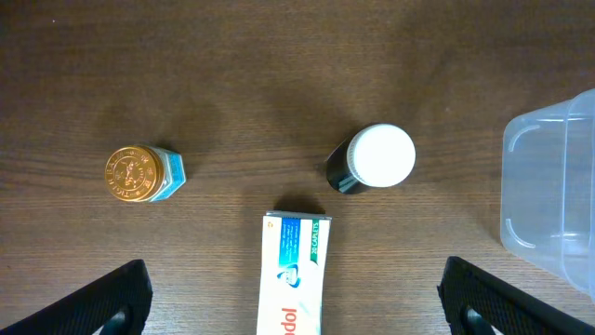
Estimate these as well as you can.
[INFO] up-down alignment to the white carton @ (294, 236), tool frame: down 7 cm
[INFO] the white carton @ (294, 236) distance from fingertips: 13 cm
